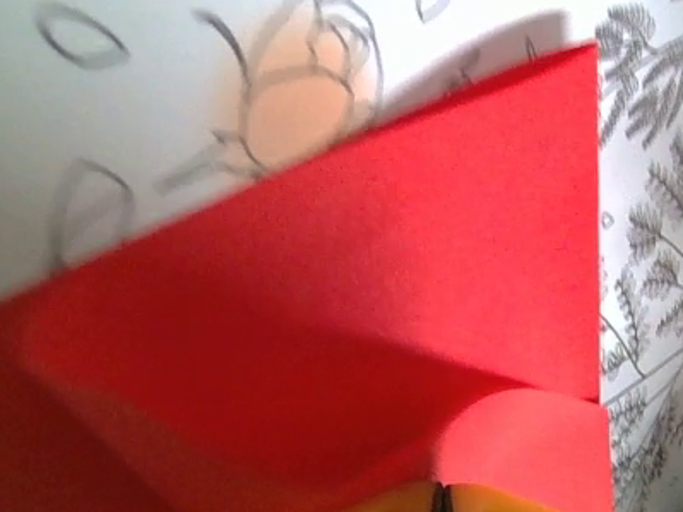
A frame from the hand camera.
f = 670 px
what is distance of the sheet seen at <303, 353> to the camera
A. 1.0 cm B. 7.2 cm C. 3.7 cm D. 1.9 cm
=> B
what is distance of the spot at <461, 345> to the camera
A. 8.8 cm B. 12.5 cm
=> A
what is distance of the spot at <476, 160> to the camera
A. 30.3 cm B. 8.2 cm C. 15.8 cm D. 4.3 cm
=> B
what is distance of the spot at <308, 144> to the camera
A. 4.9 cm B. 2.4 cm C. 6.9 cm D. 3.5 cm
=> C
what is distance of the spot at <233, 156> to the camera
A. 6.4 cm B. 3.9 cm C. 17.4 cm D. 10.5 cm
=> A
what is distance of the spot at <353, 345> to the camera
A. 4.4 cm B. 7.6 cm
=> B
